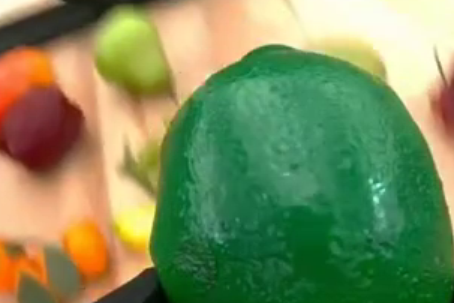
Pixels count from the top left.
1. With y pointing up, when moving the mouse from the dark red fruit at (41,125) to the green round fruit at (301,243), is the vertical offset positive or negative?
Negative
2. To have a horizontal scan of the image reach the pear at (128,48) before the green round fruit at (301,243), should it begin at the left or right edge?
Left
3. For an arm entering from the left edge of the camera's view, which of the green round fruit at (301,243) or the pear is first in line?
The pear
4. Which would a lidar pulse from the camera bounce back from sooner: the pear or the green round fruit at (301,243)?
The green round fruit
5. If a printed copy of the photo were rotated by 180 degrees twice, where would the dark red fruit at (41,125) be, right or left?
Left
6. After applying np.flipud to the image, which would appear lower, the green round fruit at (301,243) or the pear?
The pear
